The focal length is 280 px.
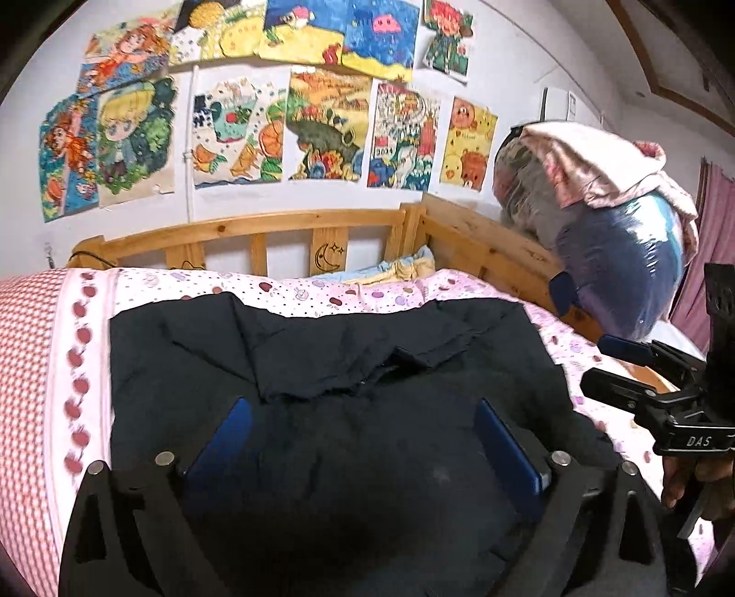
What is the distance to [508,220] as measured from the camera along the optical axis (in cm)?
71.0

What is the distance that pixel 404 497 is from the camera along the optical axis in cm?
14.8

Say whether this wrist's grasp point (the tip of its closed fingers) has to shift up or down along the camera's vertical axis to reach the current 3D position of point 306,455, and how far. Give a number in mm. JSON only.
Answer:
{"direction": "down", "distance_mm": 54}

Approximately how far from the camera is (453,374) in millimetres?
266

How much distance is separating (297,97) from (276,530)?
865mm

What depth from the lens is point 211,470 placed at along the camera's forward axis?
7.3cm

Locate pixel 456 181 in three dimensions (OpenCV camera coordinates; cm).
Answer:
(36.0, -53.1, 96.6)

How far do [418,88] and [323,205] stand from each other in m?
0.521

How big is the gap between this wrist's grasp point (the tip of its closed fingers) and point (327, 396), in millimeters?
102

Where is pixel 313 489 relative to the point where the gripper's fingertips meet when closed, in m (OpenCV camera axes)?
(-0.030, 0.067, 0.018)

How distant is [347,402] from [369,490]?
0.079 meters

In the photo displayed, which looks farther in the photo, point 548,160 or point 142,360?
point 548,160

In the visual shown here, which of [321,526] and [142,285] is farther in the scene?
[142,285]

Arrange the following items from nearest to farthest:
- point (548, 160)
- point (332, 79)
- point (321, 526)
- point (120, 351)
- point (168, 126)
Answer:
1. point (321, 526)
2. point (120, 351)
3. point (548, 160)
4. point (168, 126)
5. point (332, 79)

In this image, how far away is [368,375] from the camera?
0.780 feet

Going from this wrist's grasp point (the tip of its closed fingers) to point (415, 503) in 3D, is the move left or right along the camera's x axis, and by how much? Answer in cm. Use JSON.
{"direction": "right", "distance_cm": 3.2}

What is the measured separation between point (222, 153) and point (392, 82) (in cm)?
55.0

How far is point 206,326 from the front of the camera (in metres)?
0.232

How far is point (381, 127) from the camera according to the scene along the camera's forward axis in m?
0.737

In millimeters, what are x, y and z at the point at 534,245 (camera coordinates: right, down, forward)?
(407, -177, 578)

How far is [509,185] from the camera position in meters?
0.572

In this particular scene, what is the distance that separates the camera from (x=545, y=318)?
1.387 ft

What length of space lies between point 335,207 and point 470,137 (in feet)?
1.980

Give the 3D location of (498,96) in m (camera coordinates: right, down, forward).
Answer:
(0.545, -0.901, 0.789)

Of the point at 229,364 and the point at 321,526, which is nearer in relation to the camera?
the point at 321,526

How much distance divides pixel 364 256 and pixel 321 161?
354 mm

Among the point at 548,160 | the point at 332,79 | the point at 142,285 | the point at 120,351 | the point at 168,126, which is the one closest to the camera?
the point at 120,351
